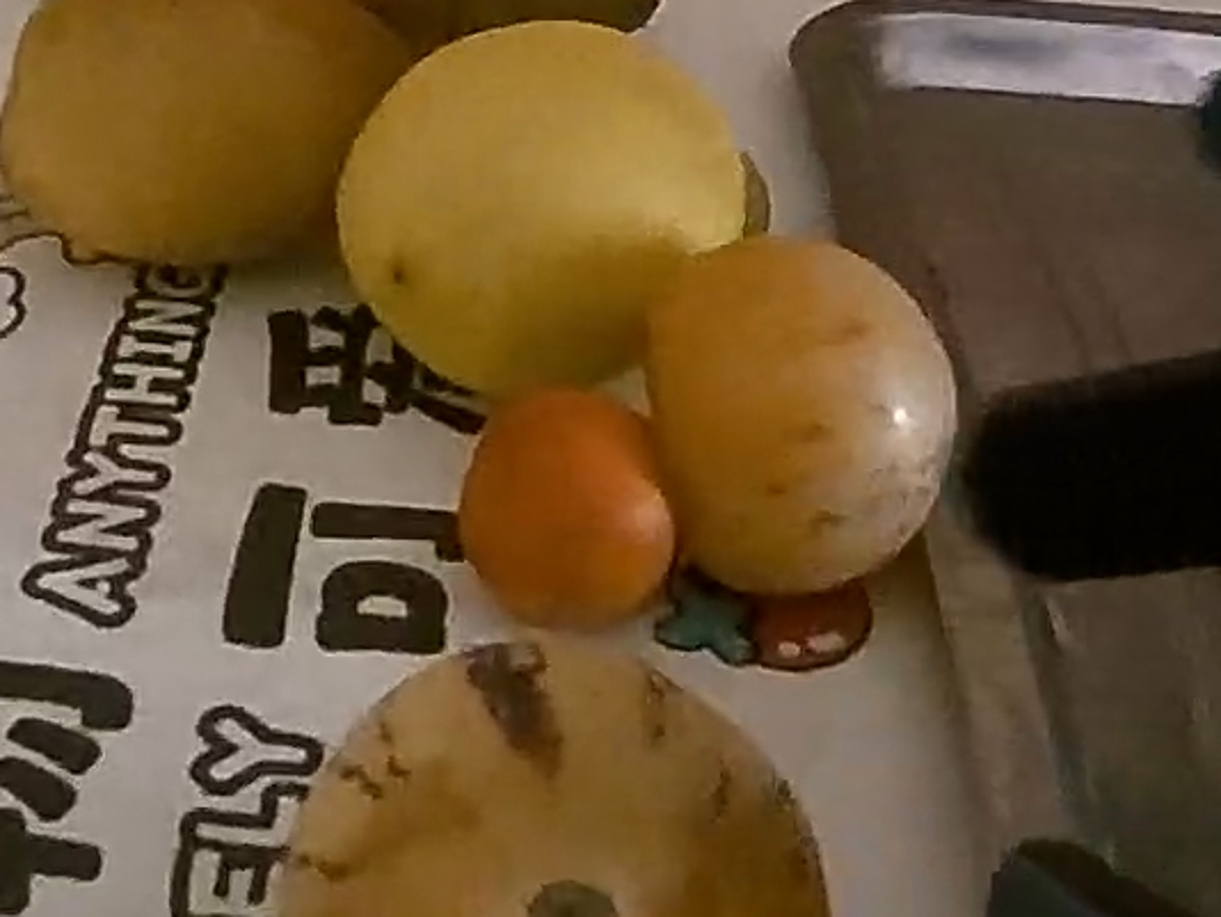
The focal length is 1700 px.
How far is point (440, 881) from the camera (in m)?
0.142
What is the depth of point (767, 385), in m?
0.207
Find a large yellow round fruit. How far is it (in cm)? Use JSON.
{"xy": [522, 195], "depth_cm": 22.9}
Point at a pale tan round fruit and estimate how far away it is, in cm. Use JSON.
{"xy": [547, 897], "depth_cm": 14.2}
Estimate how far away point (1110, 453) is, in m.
0.141
